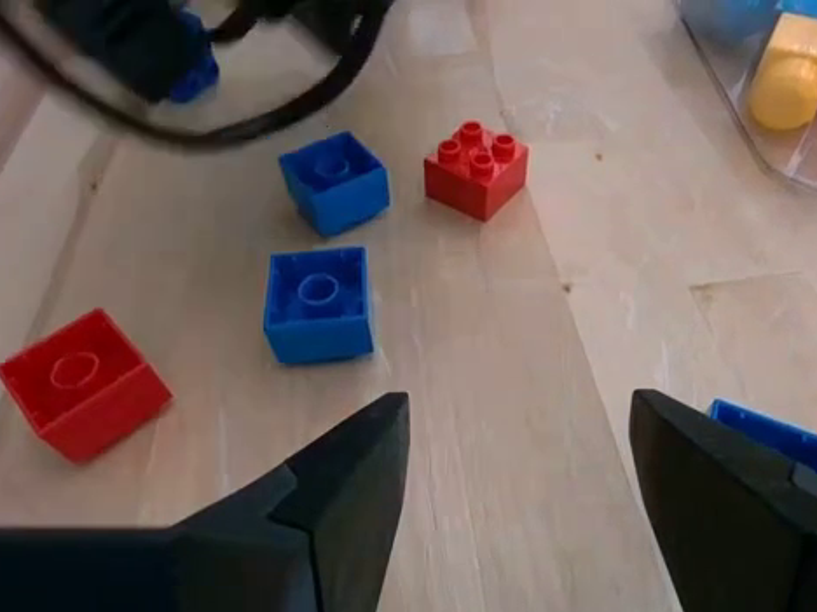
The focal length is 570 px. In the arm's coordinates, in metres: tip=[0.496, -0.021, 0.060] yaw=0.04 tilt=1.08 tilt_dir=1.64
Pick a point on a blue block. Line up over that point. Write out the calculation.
Blue block: pixel (316, 297)
Where the gripper would land: (517, 531)
Gap right in the image ≈ -0.062 m
Gap up in the image ≈ 0.070 m
Image right, in the arm's axes = (cos(yaw), sin(yaw)) = (cos(0.04), sin(0.04)) = (0.999, 0.040)
Image up, in the arm's axes = (-sin(yaw), cos(yaw)) = (-0.040, 0.999)
Move = gap right * image right + gap up * image up = -0.062 * (0.999, 0.040) + 0.070 * (-0.040, 0.999) = (-0.065, 0.067) m
Goal = tip + move = (0.496, -0.021) + (-0.065, 0.067) = (0.431, 0.046) m
Distance to move = sqrt((-0.065)^2 + 0.067^2) = 0.093 m
Lined up to begin with (within 0.02 m)? 0.093 >= 0.02, so no
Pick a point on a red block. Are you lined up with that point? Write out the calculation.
Red block: pixel (88, 391)
Where the gripper would land: (517, 531)
Gap right in the image ≈ -0.121 m
Gap up in the image ≈ 0.032 m
Image right, in the arm's axes = (cos(yaw), sin(yaw)) = (cos(0.04), sin(0.04)) = (0.999, 0.040)
Image up, in the arm's axes = (-sin(yaw), cos(yaw)) = (-0.040, 0.999)
Move = gap right * image right + gap up * image up = -0.121 * (0.999, 0.040) + 0.032 * (-0.040, 0.999) = (-0.122, 0.027) m
Goal = tip + move = (0.496, -0.021) + (-0.122, 0.027) = (0.374, 0.006) m
Distance to move = sqrt((-0.122)^2 + 0.027^2) = 0.125 m
Lined up (within 0.02 m)? 0.125 >= 0.02, so no
